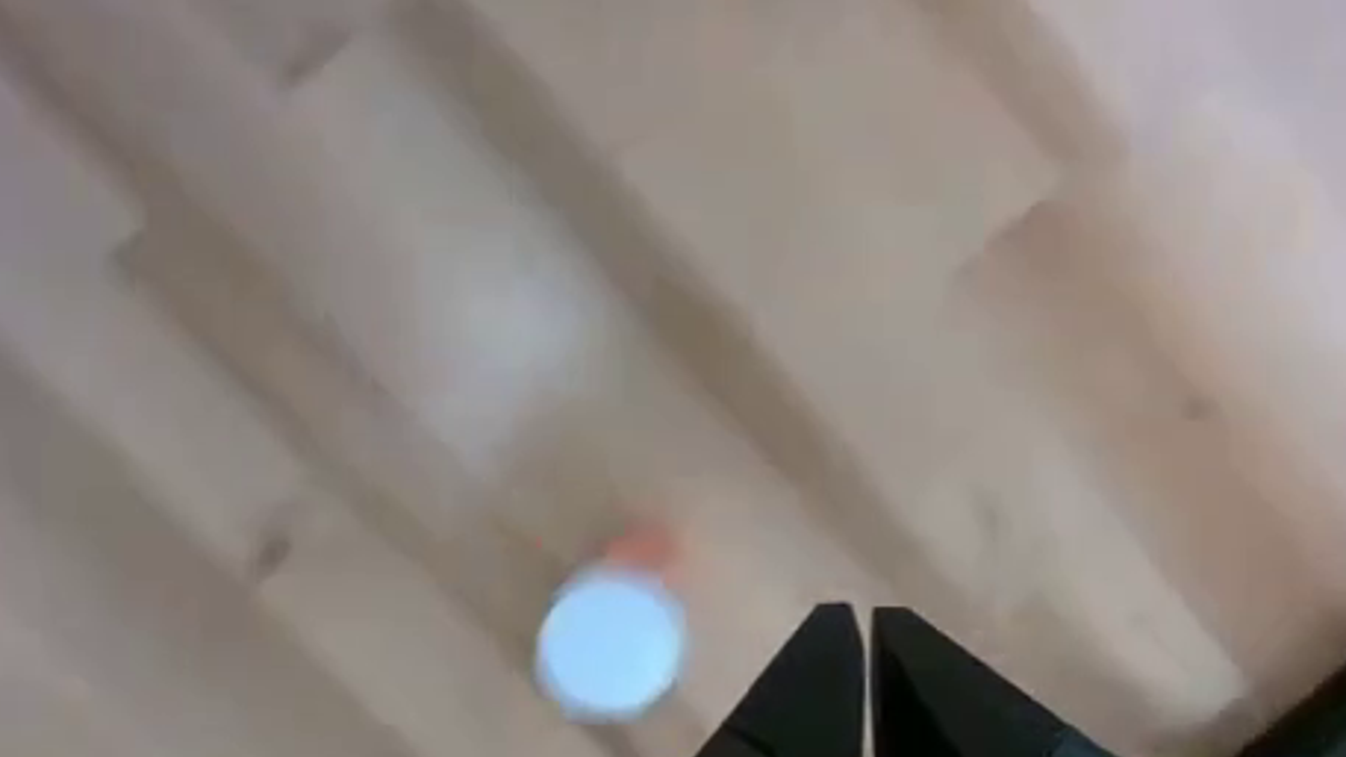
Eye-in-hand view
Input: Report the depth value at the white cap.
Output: Around 18.1 centimetres.
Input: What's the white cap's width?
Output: Around 2.7 centimetres.
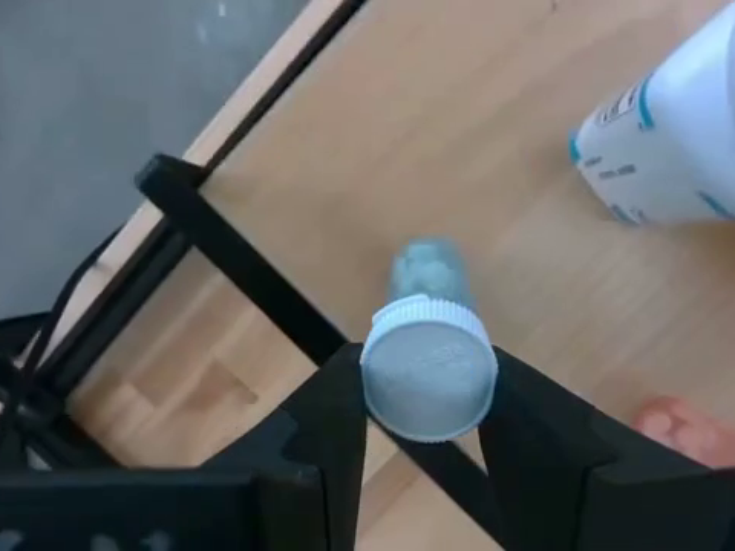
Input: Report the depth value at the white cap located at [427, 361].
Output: Around 9.0 centimetres.
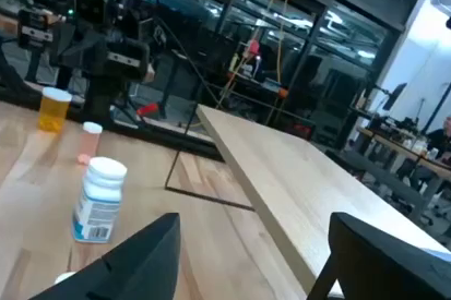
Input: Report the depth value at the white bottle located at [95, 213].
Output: Around 36.4 centimetres.
